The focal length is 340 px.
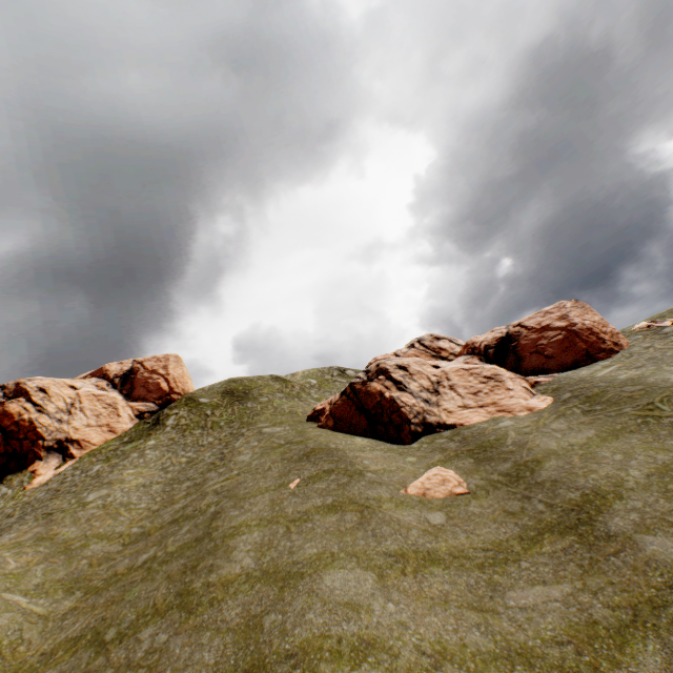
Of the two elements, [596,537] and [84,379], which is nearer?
[596,537]

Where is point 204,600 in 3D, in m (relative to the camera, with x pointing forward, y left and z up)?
(10.97, 4.30, -8.62)

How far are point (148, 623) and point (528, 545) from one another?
41.2 ft

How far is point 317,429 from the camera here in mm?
26938

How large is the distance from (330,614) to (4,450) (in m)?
41.0

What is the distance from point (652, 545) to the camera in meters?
8.93

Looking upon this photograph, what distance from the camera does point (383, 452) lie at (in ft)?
67.2

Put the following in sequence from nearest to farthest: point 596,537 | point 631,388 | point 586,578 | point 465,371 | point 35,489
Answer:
point 586,578
point 596,537
point 631,388
point 465,371
point 35,489

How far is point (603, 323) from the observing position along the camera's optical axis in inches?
988

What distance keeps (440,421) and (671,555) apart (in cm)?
1423

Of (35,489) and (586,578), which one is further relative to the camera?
(35,489)

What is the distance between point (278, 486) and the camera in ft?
59.5

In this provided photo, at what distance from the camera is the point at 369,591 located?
32.2 feet

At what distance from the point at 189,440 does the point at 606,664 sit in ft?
107

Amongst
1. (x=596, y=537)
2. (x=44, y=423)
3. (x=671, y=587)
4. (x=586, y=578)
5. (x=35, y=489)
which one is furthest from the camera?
(x=44, y=423)

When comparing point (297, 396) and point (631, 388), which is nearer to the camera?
point (631, 388)

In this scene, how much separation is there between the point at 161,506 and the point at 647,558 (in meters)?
23.2

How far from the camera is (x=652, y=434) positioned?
13.4 m

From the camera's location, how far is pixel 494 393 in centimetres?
2298

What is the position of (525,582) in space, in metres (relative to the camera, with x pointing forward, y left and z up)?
(9.53, -5.35, -6.95)

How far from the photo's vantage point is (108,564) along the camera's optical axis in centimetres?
1595

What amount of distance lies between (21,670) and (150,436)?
2574 cm

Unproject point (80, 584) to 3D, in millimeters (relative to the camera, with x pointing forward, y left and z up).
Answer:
(14789, 11254, -10884)
